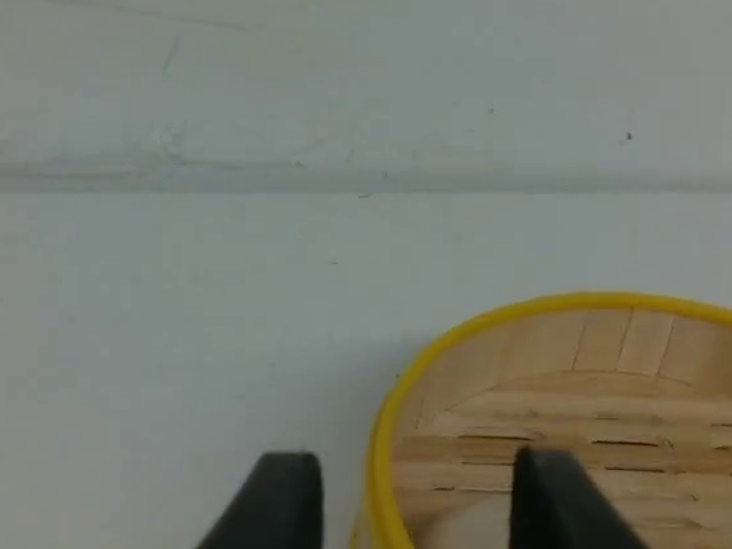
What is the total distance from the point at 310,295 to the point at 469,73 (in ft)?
0.491

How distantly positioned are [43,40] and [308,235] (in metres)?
0.175

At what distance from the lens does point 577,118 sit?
2.155ft

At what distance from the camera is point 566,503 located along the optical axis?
103 mm

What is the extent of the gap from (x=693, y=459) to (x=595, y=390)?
4.8 cm

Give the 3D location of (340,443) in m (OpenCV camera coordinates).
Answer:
(-0.011, 0.072, 0.498)

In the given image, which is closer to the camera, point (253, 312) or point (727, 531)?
point (727, 531)

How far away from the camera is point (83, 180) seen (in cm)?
61.3

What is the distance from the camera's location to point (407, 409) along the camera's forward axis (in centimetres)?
43.9

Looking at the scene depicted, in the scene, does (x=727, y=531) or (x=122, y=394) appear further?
(x=122, y=394)

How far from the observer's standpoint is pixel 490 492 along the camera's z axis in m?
0.434

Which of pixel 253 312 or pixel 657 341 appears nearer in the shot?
pixel 657 341

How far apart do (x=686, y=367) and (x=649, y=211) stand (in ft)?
0.822

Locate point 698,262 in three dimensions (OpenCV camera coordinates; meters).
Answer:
(0.193, -0.007, 0.678)

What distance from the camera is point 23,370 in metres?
0.516

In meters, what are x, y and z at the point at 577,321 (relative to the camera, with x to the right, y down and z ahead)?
(0.087, 0.019, 0.482)

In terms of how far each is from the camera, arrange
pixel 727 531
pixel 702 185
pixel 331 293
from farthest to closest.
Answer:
pixel 702 185 > pixel 331 293 > pixel 727 531

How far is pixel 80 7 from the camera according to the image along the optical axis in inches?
21.93

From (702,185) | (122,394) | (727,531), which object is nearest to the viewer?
(727,531)

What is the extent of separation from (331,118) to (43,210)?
162 millimetres

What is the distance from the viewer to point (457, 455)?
0.445m

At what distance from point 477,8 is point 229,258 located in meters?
0.184

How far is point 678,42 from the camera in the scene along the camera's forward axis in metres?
0.641
